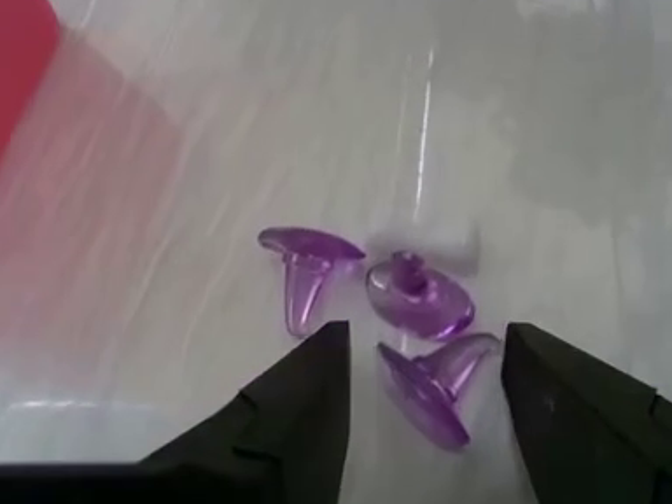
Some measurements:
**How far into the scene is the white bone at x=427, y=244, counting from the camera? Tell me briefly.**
Roughly 12.2 centimetres.

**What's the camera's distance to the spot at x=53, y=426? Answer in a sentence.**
It's 12.6 centimetres away.

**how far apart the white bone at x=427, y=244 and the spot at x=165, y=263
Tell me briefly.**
Somewhere around 6.3 centimetres.

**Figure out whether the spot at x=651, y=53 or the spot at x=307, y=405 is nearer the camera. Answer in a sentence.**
That's the spot at x=307, y=405.

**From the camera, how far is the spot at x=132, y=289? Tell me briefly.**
13.7 centimetres.

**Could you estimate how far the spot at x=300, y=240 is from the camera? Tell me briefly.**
12.6 centimetres.

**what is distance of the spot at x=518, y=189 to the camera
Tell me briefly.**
Approximately 12.3 centimetres.

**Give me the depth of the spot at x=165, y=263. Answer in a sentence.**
I'd estimate 13.8 centimetres.

